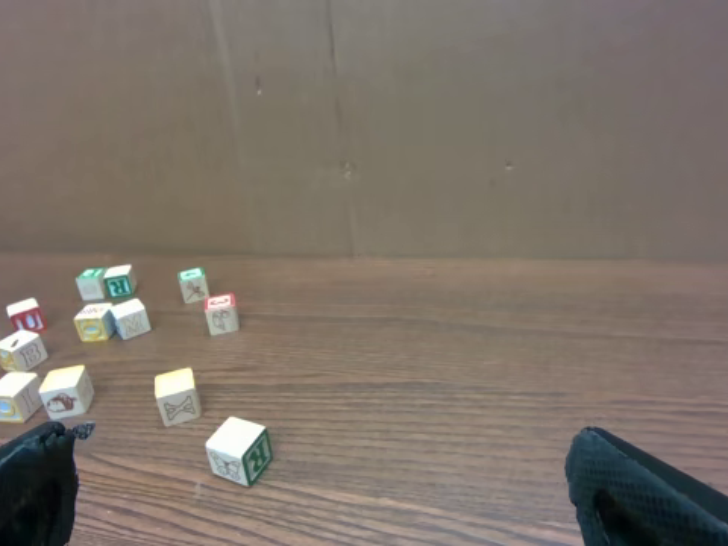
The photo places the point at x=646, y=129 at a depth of 52.0 cm.
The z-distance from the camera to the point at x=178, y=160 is 66.9 cm.
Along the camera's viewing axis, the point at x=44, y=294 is 62.9 cm out.
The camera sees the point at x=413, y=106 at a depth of 56.1 cm.
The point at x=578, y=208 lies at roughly 57.2 cm from the camera.
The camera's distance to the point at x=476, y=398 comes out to 38.5 cm.
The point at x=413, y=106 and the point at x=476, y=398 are 33.6 cm apart.
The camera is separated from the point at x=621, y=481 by 7.8 cm.
